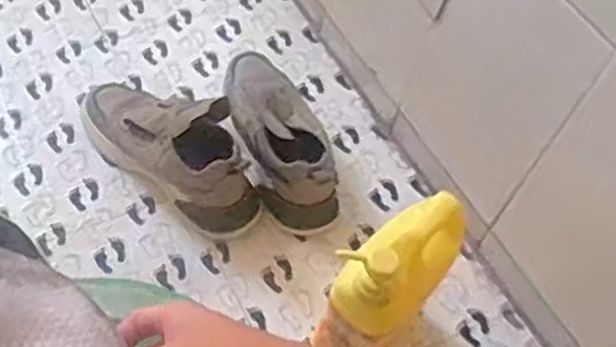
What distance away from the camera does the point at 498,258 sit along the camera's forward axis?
37.18 inches

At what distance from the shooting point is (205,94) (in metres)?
1.055

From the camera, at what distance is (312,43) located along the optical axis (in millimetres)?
1144

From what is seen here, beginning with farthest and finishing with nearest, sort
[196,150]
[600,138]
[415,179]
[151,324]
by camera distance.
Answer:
[415,179], [196,150], [600,138], [151,324]

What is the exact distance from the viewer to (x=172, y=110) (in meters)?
0.923

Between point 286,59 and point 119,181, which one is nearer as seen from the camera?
point 119,181

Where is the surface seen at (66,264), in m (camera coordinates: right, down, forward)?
(-0.290, 0.110, 0.864)

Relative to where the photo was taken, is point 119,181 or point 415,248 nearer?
point 415,248

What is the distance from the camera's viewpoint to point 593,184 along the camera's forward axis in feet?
2.608

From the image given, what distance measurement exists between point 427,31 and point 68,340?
590 mm

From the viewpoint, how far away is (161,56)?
109.3 centimetres

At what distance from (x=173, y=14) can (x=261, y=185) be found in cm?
34.5

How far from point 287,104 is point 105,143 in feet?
0.807

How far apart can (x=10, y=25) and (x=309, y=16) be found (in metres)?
0.455

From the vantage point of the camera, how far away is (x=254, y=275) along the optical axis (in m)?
0.905

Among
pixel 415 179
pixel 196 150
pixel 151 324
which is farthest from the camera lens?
pixel 415 179

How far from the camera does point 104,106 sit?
37.45 inches

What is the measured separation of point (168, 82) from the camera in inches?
41.81

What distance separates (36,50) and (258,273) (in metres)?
0.479

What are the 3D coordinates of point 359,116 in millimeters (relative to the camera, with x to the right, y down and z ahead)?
(68, -78, 1077)

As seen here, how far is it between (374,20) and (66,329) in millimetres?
651

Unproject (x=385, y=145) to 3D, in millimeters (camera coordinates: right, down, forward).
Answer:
(100, -37, 1054)

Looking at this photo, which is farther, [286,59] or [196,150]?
[286,59]
